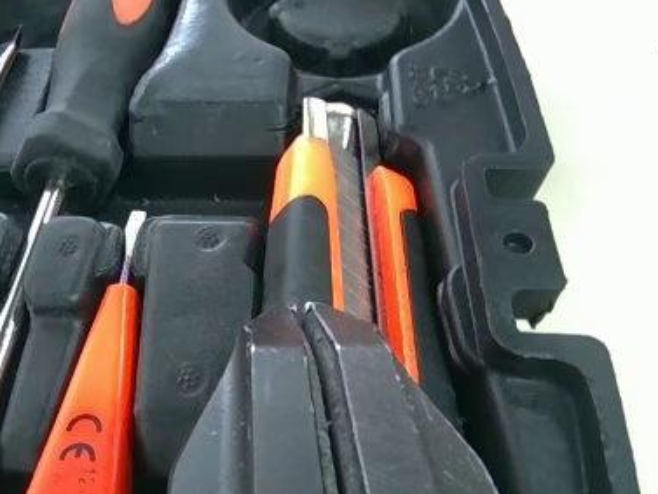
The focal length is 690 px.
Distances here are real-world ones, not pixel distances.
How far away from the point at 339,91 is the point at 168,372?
3.24 inches

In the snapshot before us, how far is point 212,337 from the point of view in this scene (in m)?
0.11

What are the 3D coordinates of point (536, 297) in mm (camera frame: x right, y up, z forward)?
(34, -9, 117)

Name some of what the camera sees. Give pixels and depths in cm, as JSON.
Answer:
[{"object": "utility knife", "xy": [325, 203], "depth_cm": 12.2}]

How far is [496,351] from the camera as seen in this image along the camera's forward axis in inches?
4.33

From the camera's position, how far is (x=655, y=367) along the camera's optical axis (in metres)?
0.14

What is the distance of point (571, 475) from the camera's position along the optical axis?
10.0cm

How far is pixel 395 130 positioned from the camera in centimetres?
14.8

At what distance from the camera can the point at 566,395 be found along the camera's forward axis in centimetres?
10.7

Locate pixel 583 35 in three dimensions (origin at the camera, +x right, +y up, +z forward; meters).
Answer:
(0.069, 0.058, 0.203)

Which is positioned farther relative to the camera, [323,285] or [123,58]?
[123,58]

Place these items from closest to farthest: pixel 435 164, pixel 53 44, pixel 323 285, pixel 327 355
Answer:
1. pixel 327 355
2. pixel 323 285
3. pixel 435 164
4. pixel 53 44

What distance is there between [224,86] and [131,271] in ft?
0.16

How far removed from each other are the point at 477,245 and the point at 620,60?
0.10 meters

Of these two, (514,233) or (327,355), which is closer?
(327,355)

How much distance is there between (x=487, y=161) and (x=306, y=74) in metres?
0.06

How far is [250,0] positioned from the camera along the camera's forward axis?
182mm

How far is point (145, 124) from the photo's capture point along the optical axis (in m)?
0.15
